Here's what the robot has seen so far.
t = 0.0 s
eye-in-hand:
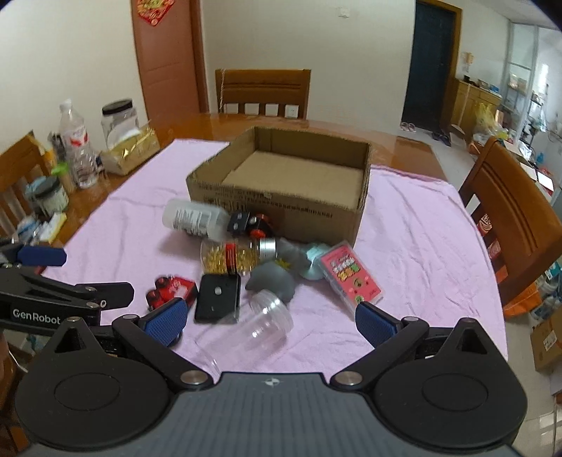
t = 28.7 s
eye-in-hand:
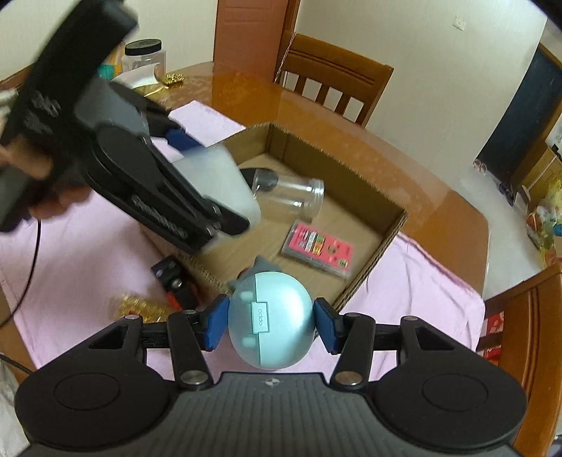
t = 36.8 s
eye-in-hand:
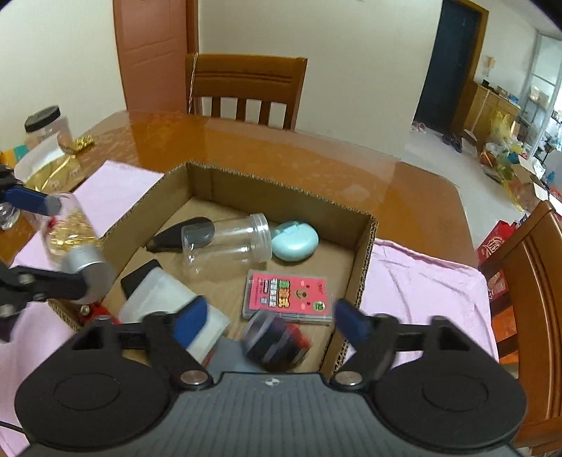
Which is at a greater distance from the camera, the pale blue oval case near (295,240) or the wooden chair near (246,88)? wooden chair
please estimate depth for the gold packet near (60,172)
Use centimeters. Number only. 34.7
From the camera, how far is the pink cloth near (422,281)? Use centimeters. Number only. 29.6
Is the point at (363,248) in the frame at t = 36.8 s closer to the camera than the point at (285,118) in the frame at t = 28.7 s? yes
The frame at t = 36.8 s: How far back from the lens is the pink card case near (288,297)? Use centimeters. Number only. 25.0
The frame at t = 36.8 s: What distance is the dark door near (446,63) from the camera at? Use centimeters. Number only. 228.0
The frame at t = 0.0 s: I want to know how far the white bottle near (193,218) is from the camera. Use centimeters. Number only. 32.7
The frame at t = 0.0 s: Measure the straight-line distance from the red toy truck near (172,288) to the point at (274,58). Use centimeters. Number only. 217.8
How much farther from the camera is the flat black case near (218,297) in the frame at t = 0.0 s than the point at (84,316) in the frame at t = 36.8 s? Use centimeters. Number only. 11.3
